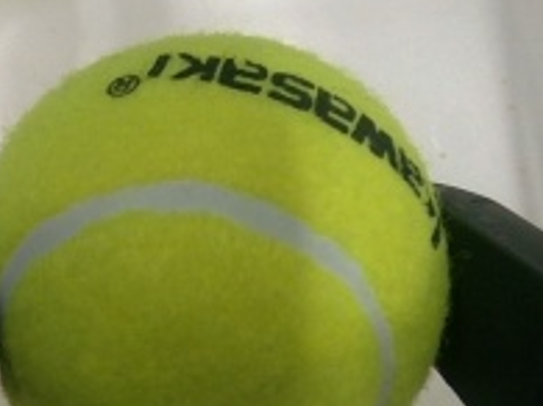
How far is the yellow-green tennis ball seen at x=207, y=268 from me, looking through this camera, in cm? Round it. 7 cm from the camera.
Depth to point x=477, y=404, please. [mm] Its depth is about 91 mm.
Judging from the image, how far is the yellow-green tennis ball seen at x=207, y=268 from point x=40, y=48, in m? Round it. Around 0.20 m, point to point.
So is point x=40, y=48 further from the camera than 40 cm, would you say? no
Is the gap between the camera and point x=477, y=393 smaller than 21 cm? yes
